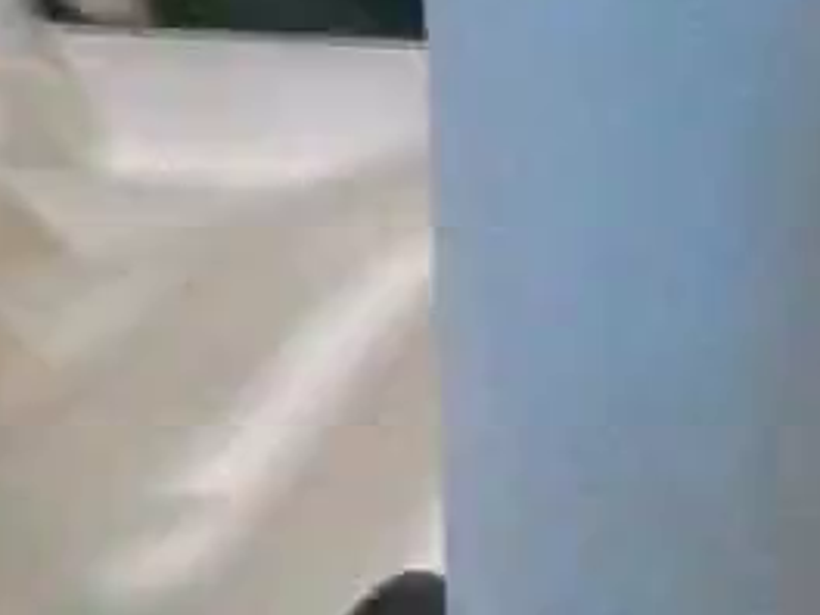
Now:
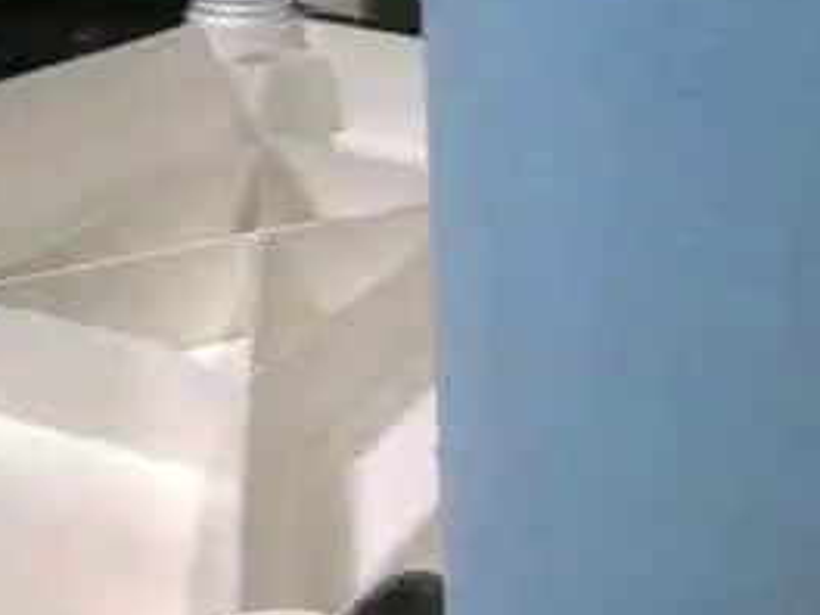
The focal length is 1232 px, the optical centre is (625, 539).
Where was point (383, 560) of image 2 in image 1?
out of view
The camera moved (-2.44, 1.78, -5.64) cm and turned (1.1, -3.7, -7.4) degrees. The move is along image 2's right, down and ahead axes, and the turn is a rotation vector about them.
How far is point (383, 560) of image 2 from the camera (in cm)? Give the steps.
In image 1: out of view, so can't triangulate
Depth by eye ≈ 30.1 cm
